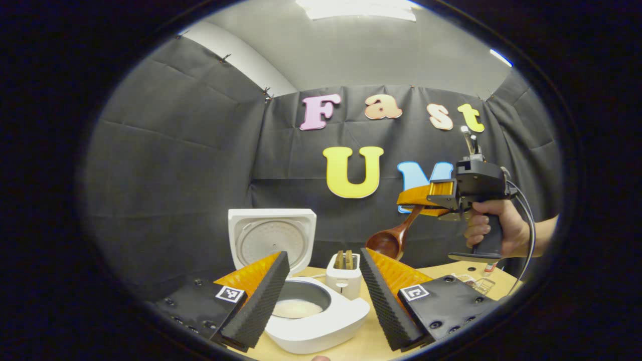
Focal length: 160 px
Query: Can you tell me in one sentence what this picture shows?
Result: A fisheye view past two gripper fingers shows an open white rice cooker on a wooden table, while a person's hand works another gripper holding a wooden ladle in front of a dark curtain decorated with colorful letters.
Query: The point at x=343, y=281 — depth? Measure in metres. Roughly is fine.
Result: 0.49
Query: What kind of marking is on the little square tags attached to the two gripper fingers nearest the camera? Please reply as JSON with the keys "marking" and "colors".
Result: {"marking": "square fiducial marker pattern", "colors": ["black", "white"]}
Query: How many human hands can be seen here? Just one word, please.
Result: One
